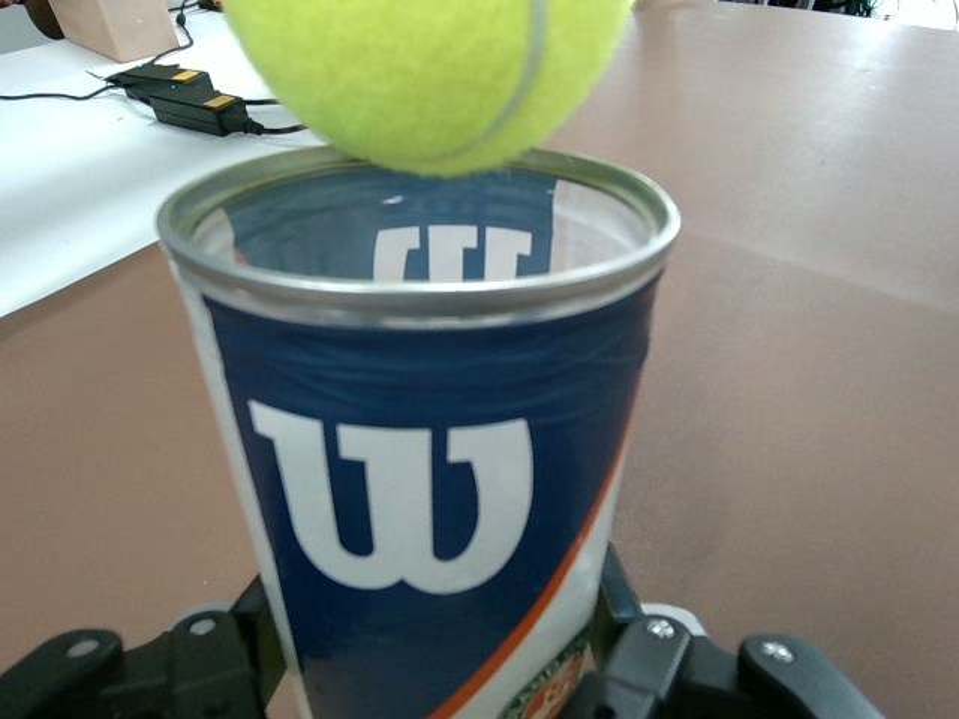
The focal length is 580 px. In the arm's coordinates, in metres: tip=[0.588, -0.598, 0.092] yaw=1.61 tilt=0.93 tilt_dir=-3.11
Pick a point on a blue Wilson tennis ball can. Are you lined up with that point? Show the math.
Blue Wilson tennis ball can: at (421, 345)
Spot straight below the gripper: (461, 695)
Offset right in the image: about 0.002 m
Offset up in the image: about -0.016 m, ignoring height (the point only appears above the landing spot because of the viewpoint)
Image right, in the arm's axes = (cos(yaw), sin(yaw)) = (cos(1.61), sin(1.61)) = (-0.039, 0.999)
Image up, in the arm's axes = (-sin(yaw), cos(yaw)) = (-0.999, -0.039)
Move = offset right * image right + offset up * image up = 0.002 * (-0.039, 0.999) + (-0.016) * (-0.999, -0.039) = (0.016, 0.003) m
Target = tip + move = (0.588, -0.598) + (0.016, 0.003) = (0.604, -0.595) m
Distance to move = sqrt(0.016^2 + 0.003^2) = 0.016 m
Lined up (within 0.02 m)? 0.016 < 0.02, so yes
